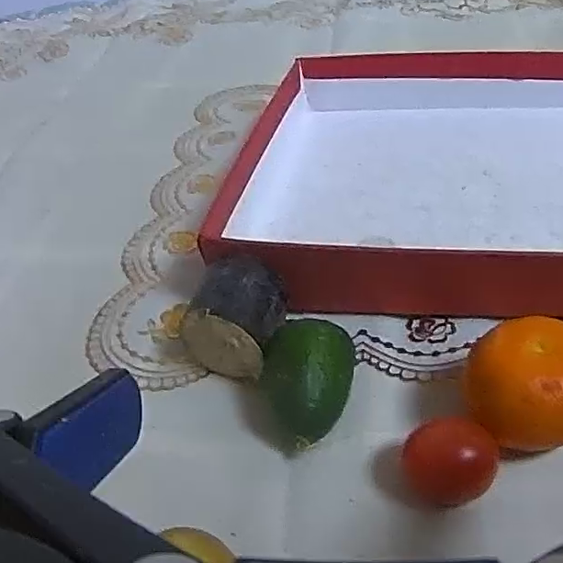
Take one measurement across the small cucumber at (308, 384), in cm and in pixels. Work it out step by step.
Physical size ≈ 2.8 cm
Opposite edges: (261, 375), (349, 393)
Size in the image = sqrt((349 - 261)^2 + (393 - 375)^2) = 90 px
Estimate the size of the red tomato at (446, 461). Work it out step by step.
Physical size ≈ 2.7 cm
Opposite edges: (401, 461), (498, 461)
Size in the image = 498 - 401 = 97 px
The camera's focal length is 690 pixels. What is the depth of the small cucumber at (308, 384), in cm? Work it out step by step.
Depth = focal length * physical size / size in the image = 690 * 2.8 / 90 = 21.5 cm
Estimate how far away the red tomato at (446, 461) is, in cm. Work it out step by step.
Depth = focal length * physical size / size in the image = 690 * 2.7 / 97 = 19.2 cm
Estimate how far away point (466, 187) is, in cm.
32.1
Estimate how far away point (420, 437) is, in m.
0.181
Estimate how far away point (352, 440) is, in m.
0.206
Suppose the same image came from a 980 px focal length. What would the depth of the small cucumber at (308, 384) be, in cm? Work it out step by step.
Depth = focal length * physical size / size in the image = 980 * 2.8 / 90 = 30.5 cm
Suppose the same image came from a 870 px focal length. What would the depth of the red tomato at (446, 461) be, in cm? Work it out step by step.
Depth = focal length * physical size / size in the image = 870 * 2.7 / 97 = 24.2 cm
